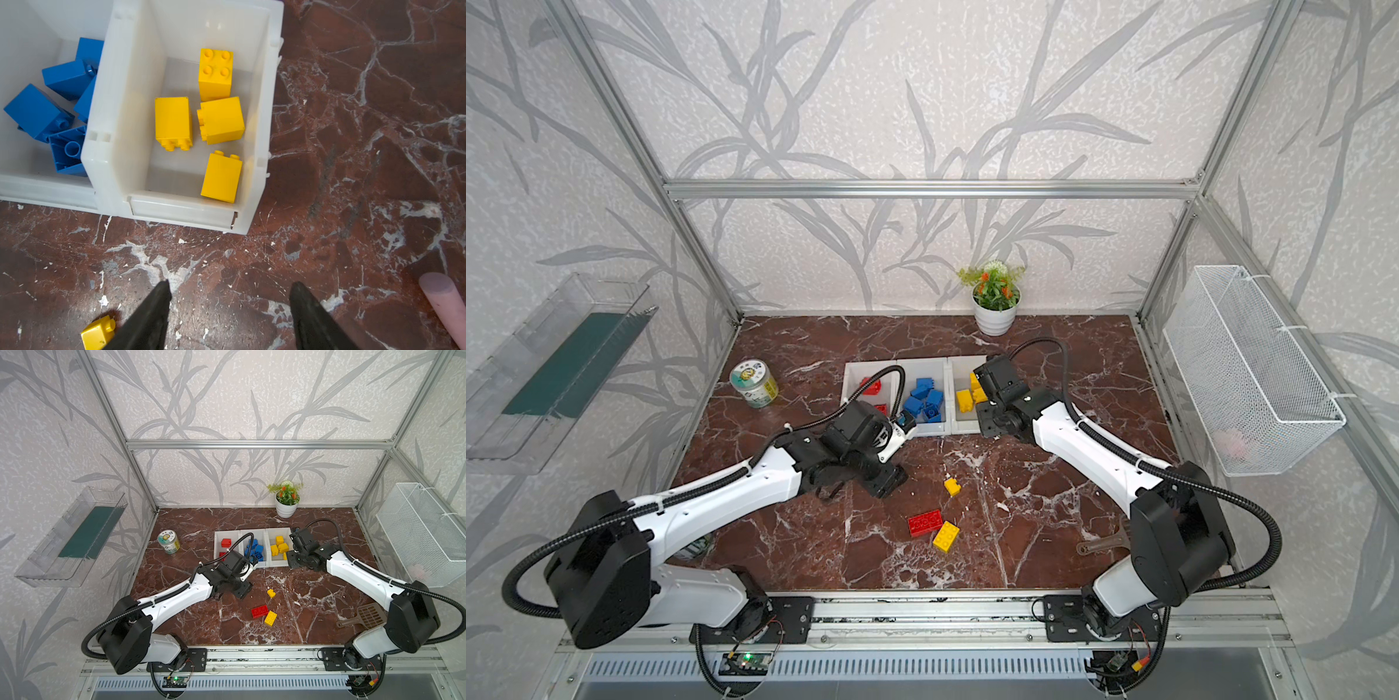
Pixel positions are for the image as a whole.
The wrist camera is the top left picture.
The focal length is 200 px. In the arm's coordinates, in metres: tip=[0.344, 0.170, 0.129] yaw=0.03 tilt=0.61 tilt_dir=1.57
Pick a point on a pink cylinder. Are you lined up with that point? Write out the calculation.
Pink cylinder: at (449, 307)
Spot straight below the gripper: (223, 244)
Gap right in the picture ≈ 0.215 m
Gap up in the picture ≈ -0.053 m
Picture right, in the arm's axes = (cos(yaw), sin(yaw)) = (cos(0.03), sin(0.03)) = (1.000, 0.030)
Picture up, in the arm's axes = (-sin(yaw), cos(yaw)) = (-0.030, 1.000)
Move = gap right × picture right + gap up × picture up = 0.215 × (1.000, 0.030) + (-0.053) × (-0.030, 1.000) = (0.217, -0.047) m
New position = tip + move = (0.344, 0.170) + (0.217, -0.047) = (0.561, 0.123) m
Length of the move = √(0.217² + (-0.047)²) = 0.222 m
Lined up (within 0.02 m)? 0.222 ≥ 0.02, so no
